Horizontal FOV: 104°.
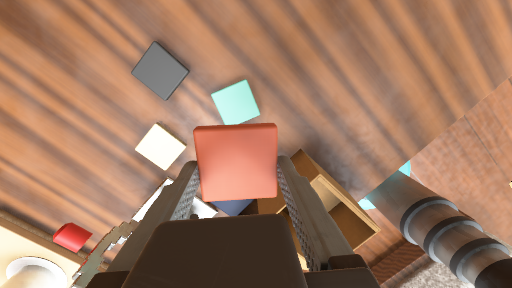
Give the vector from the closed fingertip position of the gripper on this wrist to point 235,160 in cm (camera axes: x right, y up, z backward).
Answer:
(-0.1, 0.7, 1.5)

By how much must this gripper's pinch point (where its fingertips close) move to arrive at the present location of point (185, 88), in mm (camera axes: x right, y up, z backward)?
(-99, 108, -156)

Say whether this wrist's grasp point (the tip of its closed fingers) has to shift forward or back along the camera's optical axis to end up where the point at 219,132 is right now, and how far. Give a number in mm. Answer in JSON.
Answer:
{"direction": "back", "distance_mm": 22}

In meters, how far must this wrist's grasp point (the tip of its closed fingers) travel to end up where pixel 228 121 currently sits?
0.178

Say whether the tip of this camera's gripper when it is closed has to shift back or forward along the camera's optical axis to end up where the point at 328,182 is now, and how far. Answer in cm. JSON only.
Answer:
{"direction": "forward", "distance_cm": 11.4}

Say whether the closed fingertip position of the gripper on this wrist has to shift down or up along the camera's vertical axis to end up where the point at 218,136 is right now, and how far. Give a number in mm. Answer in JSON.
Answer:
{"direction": "up", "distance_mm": 25}

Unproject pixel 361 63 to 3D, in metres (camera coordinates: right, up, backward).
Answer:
(0.171, 0.131, -0.327)

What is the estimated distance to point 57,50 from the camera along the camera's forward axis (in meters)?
0.294

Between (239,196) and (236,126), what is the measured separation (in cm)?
5.8

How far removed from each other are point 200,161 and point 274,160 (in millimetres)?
56

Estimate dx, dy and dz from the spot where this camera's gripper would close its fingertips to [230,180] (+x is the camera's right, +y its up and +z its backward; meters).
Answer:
(-0.006, -0.009, 0.009)

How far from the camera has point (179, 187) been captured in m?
0.122

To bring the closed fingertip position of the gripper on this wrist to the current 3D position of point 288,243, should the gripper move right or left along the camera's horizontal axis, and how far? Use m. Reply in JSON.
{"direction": "right", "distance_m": 0.021}

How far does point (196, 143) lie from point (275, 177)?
66 millimetres

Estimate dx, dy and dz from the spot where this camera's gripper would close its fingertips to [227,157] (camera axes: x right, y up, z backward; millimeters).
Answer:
(-7, 9, 16)

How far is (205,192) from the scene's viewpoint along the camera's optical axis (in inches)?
6.29

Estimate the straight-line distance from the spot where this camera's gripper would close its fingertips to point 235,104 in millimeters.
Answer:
179

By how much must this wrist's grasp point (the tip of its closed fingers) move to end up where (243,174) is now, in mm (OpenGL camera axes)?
(5, -4, 10)

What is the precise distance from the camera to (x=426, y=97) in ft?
1.158

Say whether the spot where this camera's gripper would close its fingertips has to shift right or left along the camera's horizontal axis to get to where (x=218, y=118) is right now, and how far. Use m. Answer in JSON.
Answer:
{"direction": "left", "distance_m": 0.049}
